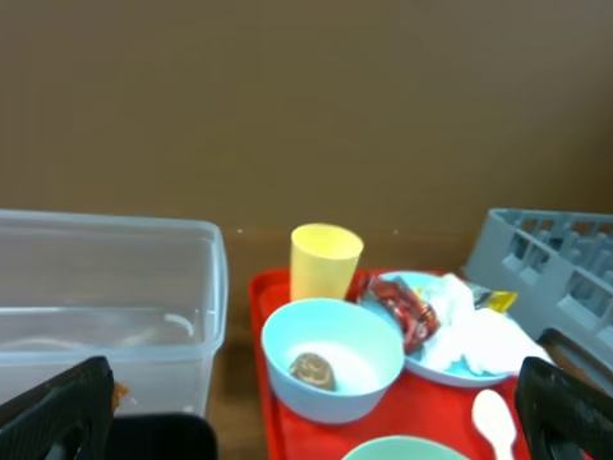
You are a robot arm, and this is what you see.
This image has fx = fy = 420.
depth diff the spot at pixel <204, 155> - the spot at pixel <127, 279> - 7.3 inches.
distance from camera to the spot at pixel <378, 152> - 25.5 inches.
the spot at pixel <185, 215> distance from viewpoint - 24.5 inches.
